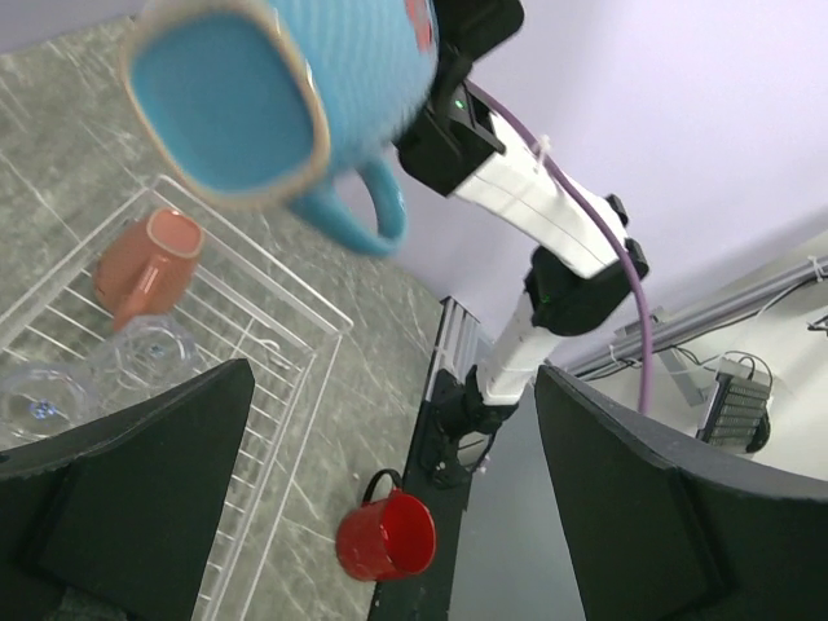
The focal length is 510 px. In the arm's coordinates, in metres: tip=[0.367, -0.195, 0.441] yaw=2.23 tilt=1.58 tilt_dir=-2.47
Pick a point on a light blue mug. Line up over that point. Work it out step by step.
Light blue mug: at (265, 97)
Going straight down, the gripper lands at: (49, 597)
Offset right in the image ~ -0.066 m (as if seen from straight overhead; perspective puts the point's pixel right of the landing spot)
Offset up in the image ~ 0.032 m
Image right, in the arm's axes = (cos(yaw), sin(yaw)) = (cos(2.23), sin(2.23)) = (-0.612, 0.790)
Image up, in the arm's axes = (-sin(yaw), cos(yaw)) = (-0.790, -0.612)
Move = offset right * image right + offset up * image up = -0.066 * (-0.612, 0.790) + 0.032 * (-0.790, -0.612) = (0.015, -0.072) m
New position = tip + move = (0.367, -0.195) + (0.015, -0.072) = (0.382, -0.267) m
Length of the move = sqrt(0.015**2 + (-0.072)**2) = 0.074 m
Lined up before moving (within 0.02 m)? 0.074 >= 0.02, so no
